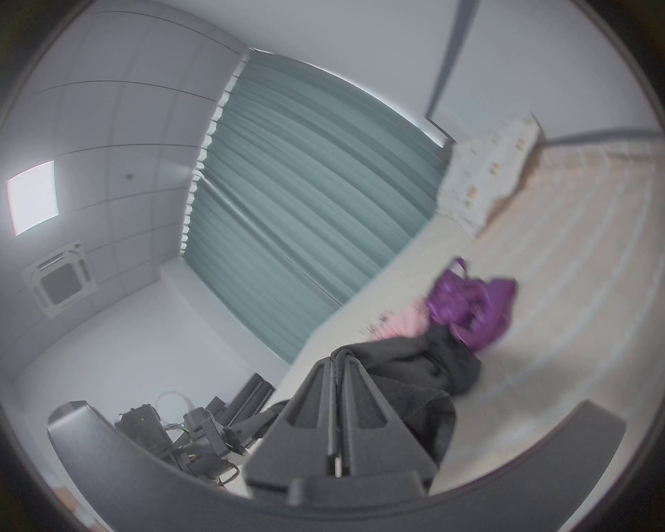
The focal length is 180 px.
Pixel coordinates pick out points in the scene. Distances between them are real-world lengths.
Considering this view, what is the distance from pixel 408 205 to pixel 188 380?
339.0 cm

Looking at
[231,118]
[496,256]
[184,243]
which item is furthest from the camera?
[184,243]

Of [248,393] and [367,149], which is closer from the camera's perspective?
[367,149]

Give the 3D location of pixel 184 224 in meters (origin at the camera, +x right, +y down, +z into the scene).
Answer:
(-2.384, -0.678, 2.351)

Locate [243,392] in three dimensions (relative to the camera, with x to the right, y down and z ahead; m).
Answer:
(-1.228, 1.751, 2.031)

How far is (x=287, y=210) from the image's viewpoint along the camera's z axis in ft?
5.676

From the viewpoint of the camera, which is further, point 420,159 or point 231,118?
point 231,118

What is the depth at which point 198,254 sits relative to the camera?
8.166ft

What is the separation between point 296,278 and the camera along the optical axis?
2.017m

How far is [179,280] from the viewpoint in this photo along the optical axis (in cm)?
244.6

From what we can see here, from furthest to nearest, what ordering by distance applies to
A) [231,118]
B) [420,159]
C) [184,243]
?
1. [184,243]
2. [231,118]
3. [420,159]

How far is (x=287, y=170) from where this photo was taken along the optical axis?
61.68 inches

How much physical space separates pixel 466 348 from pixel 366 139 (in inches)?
61.66

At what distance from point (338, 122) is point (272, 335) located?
109.10 inches

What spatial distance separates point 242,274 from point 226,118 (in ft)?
6.443

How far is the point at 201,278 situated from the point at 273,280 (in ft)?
5.325

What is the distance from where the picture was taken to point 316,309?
6.868 feet

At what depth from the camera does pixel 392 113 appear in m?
1.128

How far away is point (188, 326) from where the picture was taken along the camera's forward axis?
2.237 metres

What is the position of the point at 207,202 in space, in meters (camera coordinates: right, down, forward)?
(-1.672, -0.851, 2.038)

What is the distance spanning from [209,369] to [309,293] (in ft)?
6.288

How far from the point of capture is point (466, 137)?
0.678 metres

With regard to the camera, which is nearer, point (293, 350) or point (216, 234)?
point (216, 234)
